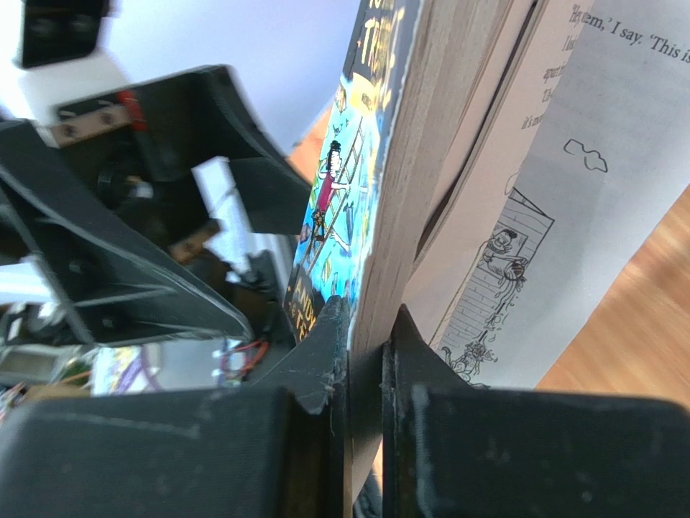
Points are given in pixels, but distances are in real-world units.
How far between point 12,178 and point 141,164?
3.18 inches

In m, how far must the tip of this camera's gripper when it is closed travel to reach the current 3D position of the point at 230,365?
0.475

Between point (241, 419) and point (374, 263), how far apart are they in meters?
0.065

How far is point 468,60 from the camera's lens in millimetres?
82

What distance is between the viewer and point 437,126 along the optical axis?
8.7cm

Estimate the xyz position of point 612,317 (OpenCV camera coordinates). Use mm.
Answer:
(170, 37, 284)

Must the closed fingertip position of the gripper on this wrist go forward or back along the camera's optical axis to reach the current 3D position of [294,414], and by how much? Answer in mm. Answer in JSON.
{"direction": "back", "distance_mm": 109}

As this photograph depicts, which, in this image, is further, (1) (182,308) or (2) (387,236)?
(1) (182,308)

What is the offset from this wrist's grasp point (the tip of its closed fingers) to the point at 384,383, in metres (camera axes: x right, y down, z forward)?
(-0.001, 0.006, -0.065)

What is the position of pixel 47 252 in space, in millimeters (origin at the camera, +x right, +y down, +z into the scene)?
(-118, -2, 191)

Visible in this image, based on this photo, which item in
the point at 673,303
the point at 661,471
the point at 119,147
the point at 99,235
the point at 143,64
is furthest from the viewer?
the point at 143,64

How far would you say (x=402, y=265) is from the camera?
0.101 metres

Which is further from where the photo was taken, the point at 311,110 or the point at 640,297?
the point at 311,110

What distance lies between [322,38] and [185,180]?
445 millimetres

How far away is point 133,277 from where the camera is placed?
197 mm

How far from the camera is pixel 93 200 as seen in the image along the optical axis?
0.193 metres

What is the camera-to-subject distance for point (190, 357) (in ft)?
2.104

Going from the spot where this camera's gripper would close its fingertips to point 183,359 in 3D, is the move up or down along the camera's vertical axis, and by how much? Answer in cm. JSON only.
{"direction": "down", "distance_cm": 12.2}

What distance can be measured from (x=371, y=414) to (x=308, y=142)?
0.587m

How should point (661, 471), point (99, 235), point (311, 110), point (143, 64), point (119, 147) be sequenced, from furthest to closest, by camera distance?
point (311, 110)
point (143, 64)
point (119, 147)
point (99, 235)
point (661, 471)

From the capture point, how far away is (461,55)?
3.19 inches

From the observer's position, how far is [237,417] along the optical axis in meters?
0.034

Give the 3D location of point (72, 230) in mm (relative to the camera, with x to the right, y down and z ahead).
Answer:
(-103, -11, 181)

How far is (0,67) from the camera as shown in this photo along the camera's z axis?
21.0 centimetres

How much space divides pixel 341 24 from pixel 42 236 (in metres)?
0.539

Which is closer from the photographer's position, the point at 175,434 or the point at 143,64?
the point at 175,434
